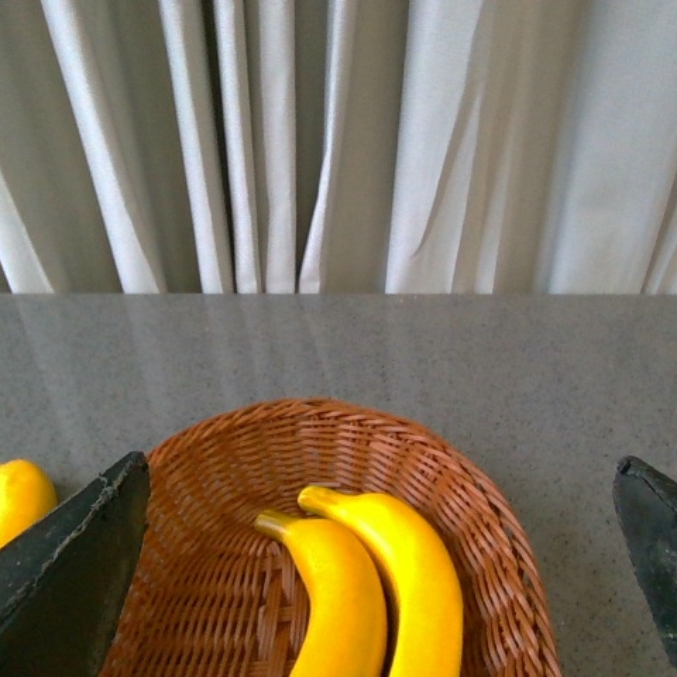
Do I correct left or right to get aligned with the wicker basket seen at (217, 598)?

left

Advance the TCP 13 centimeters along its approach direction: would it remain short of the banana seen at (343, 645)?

No

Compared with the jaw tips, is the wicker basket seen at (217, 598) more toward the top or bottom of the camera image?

The wicker basket seen at (217, 598) is closer to the bottom edge than the jaw tips.

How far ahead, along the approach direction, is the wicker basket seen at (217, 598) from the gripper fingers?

Looks like 0.130 meters.

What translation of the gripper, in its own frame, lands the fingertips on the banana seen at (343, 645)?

The fingertips will meet the banana seen at (343, 645) after a gripper-frame move of 0.005 meters to the left, 0.175 meters down and 0.075 meters forward.

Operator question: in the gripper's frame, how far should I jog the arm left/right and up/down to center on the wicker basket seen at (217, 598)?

Move 0.077 meters to the left and 0.219 meters down.

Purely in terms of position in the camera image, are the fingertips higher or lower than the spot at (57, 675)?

The fingertips are higher in the camera image.

